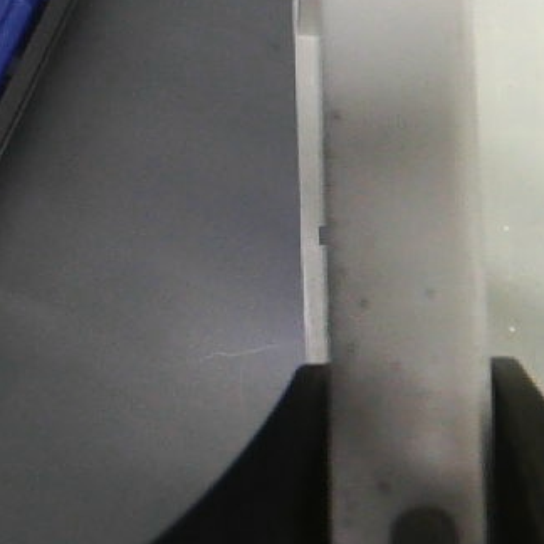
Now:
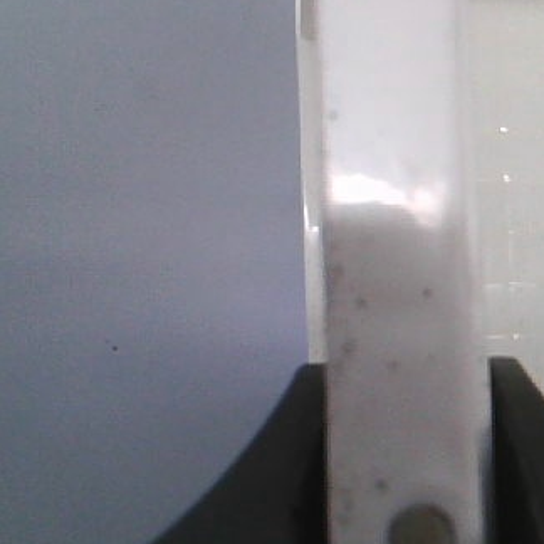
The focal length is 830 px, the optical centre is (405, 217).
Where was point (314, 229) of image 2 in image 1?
[311, 230]
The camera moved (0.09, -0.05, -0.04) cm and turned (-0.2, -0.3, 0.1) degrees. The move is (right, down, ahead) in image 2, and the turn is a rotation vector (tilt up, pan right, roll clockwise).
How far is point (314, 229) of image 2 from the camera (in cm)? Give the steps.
Match in image 1: (311, 230)
Lens distortion: small
With the camera's turn undone = (311, 230) rotated by (0.2, 0.3, -0.1) degrees = (315, 227)
Shift in y = 227 − 229 = -2 px, too small to triangulate
Depth by eye ≈ 35.8 cm
